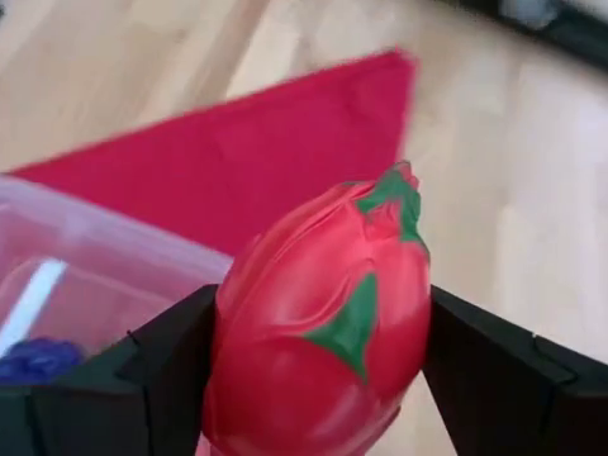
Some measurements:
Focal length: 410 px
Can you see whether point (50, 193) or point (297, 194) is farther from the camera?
Point (297, 194).
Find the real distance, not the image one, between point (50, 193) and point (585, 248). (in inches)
Approximately 15.4 inches.
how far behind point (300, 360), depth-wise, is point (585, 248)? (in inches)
Approximately 10.8 inches.
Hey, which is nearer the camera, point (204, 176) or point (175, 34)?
Point (204, 176).
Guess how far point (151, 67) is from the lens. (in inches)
Approximately 11.5 inches.
